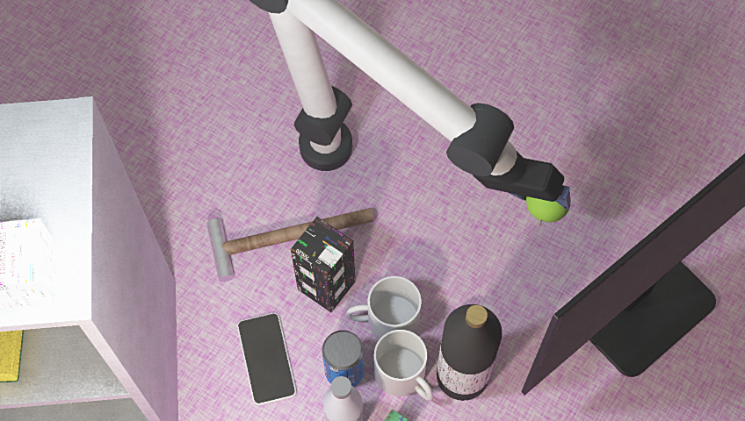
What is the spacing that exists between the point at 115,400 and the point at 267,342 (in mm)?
267

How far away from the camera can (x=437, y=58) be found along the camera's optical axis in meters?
2.24

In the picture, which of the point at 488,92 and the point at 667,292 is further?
the point at 488,92

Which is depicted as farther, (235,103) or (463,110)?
(235,103)

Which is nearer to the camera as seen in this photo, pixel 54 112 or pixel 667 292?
pixel 54 112

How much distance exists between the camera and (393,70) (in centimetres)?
170.2

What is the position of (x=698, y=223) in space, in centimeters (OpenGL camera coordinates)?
(47.3, -1.8, -172.4)

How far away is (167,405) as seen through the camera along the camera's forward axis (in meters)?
1.85

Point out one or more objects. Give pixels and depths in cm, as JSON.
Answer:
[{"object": "box", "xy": [323, 264], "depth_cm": 186.9}, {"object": "phone", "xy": [266, 359], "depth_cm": 199.5}]

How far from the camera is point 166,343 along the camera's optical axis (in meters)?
1.90

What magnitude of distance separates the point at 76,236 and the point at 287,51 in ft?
1.89

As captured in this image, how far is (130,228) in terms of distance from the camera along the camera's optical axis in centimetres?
165.2

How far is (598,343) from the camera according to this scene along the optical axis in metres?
2.00

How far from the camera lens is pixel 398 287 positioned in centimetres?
199.9

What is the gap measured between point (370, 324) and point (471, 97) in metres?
0.49

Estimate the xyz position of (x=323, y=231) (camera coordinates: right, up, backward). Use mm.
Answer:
(-78, -33, -1892)

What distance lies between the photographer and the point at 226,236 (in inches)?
82.47

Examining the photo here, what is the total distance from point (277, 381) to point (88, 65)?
2.365ft
